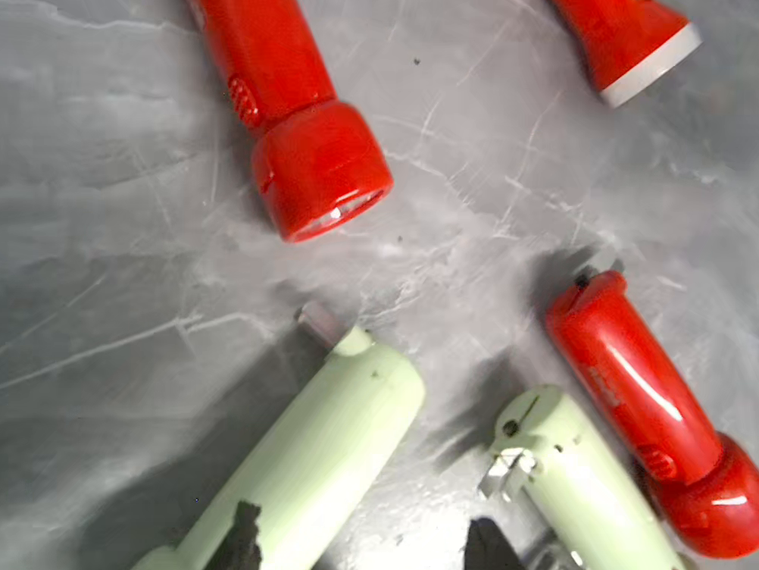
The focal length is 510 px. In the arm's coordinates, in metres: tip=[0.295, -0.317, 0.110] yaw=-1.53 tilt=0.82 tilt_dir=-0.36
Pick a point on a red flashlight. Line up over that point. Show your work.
Red flashlight: at (635, 37)
Going straight down, the gripper lands at: (292, 494)
Error right in the picture ~ 0.161 m
Error up in the picture ~ 0.186 m
Picture right, in the arm's axes = (cos(yaw), sin(yaw)) = (cos(-1.53), sin(-1.53)) = (0.041, -0.999)
Picture up, in the arm's axes = (-sin(yaw), cos(yaw)) = (0.999, 0.041)
Move = error right * picture right + error up * picture up = 0.161 * (0.041, -0.999) + 0.186 * (0.999, 0.041) = (0.192, -0.153) m
Target = tip + move = (0.295, -0.317) + (0.192, -0.153) = (0.487, -0.470) m
Distance to move = sqrt(0.192**2 + (-0.153)**2) = 0.246 m
Lined up to begin with (within 0.02 m)? 0.246 >= 0.02, so no
